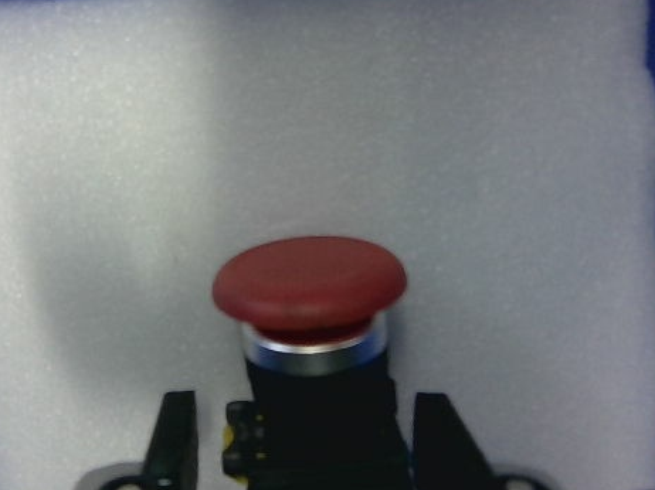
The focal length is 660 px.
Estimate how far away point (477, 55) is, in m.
0.142
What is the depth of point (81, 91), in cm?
14.5
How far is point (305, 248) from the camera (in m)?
0.141
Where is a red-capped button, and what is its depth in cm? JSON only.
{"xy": [311, 283], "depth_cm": 12.3}
